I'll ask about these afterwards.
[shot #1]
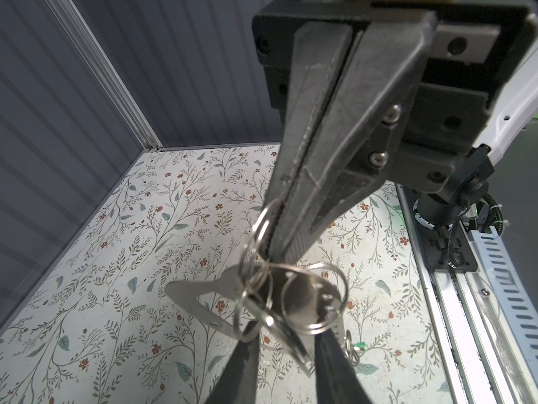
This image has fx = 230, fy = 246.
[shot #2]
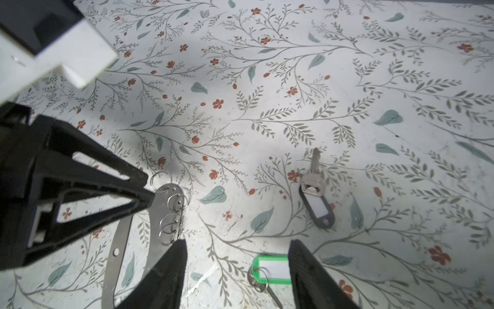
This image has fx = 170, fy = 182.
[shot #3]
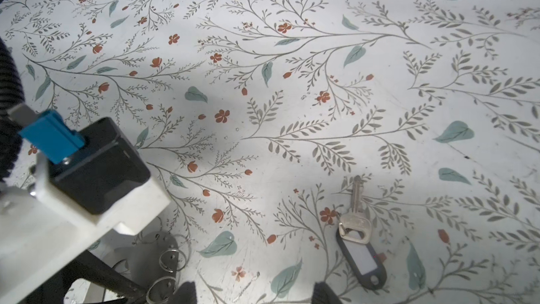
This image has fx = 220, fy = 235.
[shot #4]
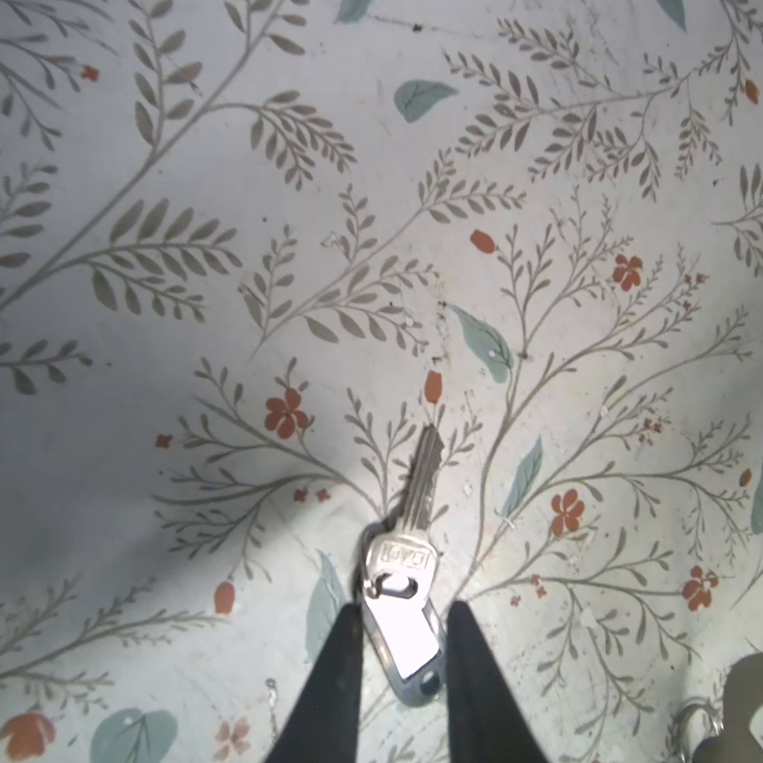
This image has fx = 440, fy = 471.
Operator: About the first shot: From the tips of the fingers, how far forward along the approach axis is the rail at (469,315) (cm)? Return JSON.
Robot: {"value_cm": 14.9}
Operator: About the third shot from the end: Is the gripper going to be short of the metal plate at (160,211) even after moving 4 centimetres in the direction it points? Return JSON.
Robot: {"value": true}
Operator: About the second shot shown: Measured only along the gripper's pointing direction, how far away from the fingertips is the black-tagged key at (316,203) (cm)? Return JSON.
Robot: {"value_cm": 7.9}
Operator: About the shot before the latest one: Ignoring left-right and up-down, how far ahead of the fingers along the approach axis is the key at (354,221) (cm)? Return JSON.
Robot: {"value_cm": 8.1}
